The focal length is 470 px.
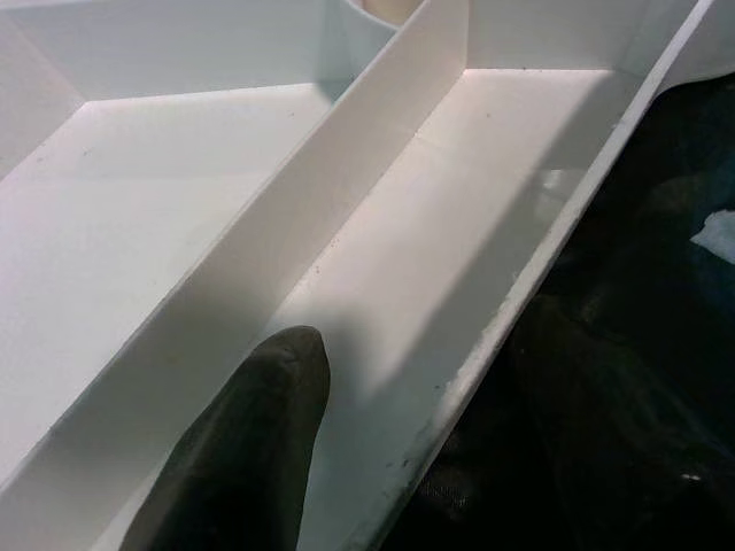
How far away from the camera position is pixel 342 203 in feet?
0.465

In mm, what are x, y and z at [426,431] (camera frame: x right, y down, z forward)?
(9, 26, 78)

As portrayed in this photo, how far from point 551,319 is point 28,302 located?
0.191 metres

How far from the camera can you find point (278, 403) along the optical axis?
70 millimetres

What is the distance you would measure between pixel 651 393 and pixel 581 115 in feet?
0.299

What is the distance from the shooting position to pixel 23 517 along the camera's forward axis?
0.292ft

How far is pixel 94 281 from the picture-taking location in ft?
0.577

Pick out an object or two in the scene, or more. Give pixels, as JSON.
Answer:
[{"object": "inner rib", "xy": [286, 229]}]

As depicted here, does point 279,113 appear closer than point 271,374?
No

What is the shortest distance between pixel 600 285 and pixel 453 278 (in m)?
0.036

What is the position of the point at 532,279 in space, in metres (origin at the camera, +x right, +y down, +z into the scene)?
(0.028, 0.001, 0.082)

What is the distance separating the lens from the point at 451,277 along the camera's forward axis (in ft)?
0.411

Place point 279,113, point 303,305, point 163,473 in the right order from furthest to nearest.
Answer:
point 279,113 → point 303,305 → point 163,473

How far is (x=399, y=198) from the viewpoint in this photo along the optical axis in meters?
0.147

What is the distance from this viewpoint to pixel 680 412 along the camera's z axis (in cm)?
6.1

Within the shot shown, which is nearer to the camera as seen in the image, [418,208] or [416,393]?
[416,393]

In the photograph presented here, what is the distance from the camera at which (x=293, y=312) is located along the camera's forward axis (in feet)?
0.423

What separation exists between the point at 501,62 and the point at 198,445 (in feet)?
0.519
